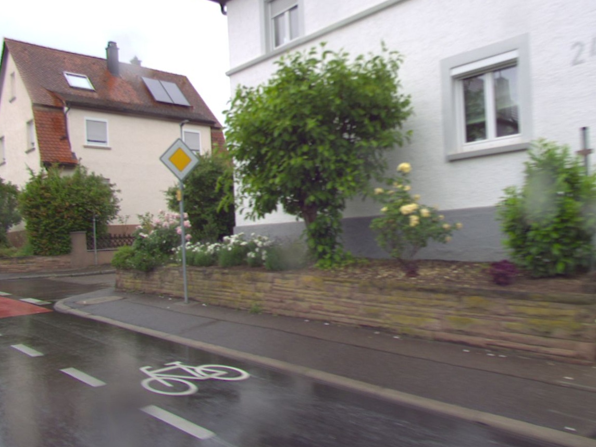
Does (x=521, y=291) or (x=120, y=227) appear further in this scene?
(x=120, y=227)

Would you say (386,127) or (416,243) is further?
(386,127)

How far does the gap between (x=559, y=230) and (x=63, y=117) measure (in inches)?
962

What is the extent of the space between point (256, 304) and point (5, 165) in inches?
987

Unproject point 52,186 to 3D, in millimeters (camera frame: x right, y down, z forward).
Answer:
(-9455, -1402, 21174)

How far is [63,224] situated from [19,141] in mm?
8372

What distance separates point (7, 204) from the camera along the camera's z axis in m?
24.4

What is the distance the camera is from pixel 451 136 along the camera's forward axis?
8310mm

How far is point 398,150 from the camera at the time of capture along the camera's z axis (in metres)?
9.15

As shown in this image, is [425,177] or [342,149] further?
[425,177]

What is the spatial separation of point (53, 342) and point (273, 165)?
1594 centimetres

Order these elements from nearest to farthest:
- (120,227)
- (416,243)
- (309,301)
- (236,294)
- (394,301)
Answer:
(394,301) → (416,243) → (309,301) → (236,294) → (120,227)

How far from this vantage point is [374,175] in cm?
813

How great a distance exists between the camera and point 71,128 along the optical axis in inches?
979

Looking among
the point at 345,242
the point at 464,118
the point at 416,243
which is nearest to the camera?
the point at 416,243

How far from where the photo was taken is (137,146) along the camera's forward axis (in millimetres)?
26842

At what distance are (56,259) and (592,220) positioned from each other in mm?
20016

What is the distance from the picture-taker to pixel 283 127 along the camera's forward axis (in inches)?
320

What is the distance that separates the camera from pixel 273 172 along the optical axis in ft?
27.2

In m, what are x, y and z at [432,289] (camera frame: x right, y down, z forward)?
(1.64, 0.78, 6.19)

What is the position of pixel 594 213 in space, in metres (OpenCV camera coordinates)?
(3.31, -0.11, 5.52)

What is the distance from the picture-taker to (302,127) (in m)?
8.06

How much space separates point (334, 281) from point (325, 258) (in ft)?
4.08
